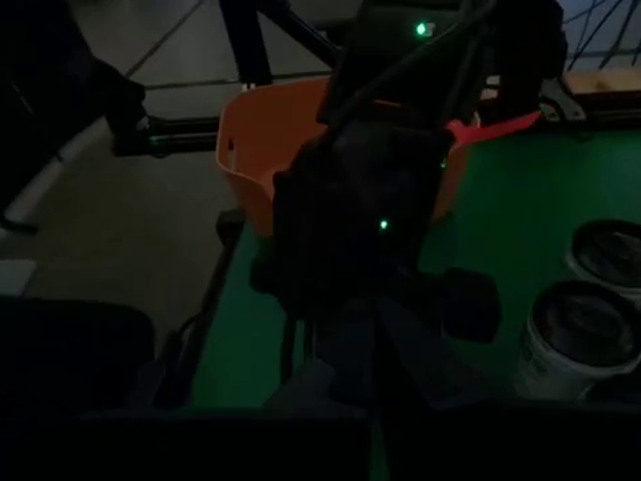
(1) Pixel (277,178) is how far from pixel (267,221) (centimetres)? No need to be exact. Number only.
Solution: 25
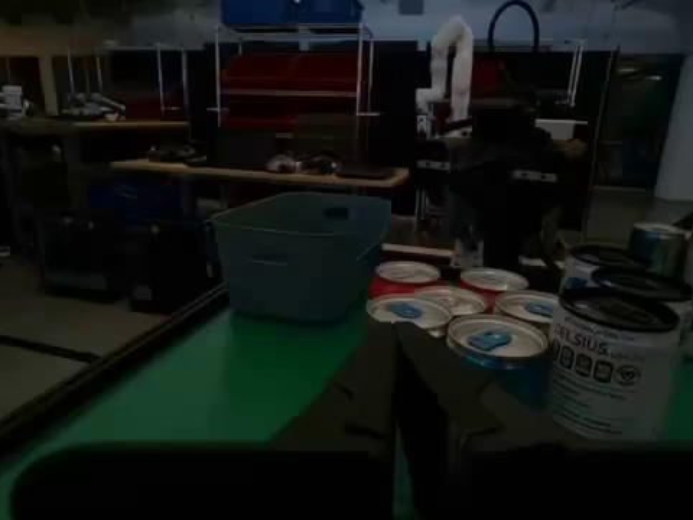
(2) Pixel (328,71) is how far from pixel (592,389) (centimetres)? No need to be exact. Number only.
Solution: 381
